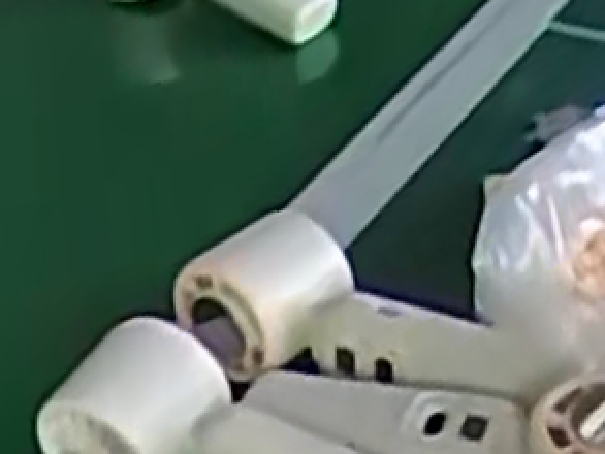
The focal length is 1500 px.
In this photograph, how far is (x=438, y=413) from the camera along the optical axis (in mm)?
556

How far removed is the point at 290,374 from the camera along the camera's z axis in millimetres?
591

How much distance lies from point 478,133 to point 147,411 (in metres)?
0.296

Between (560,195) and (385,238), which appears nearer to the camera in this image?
(560,195)

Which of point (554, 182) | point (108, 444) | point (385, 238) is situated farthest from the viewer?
point (385, 238)

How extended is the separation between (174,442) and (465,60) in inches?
13.67

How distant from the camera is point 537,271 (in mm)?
625

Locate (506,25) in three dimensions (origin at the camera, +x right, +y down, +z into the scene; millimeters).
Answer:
(115, -114, 857)

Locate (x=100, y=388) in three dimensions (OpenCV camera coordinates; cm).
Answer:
(-7.4, 6.0, 54.8)

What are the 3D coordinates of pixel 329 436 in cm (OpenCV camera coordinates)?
(1.0, 7.6, 54.4)

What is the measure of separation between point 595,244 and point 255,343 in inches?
6.52

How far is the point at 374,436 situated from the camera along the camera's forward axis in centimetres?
54.6

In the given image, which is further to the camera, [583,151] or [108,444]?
[583,151]

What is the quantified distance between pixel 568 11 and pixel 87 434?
1.511 ft

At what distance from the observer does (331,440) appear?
54.2 centimetres

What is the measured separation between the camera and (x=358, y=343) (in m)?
0.589

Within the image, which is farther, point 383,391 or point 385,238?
point 385,238

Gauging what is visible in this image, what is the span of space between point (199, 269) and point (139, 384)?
64 millimetres

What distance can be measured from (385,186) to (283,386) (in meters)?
0.185

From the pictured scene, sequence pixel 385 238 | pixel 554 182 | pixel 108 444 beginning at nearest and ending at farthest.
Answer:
pixel 108 444 → pixel 554 182 → pixel 385 238

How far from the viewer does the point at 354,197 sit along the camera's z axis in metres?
0.733

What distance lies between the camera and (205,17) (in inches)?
37.01

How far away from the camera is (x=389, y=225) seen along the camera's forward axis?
28.52 inches
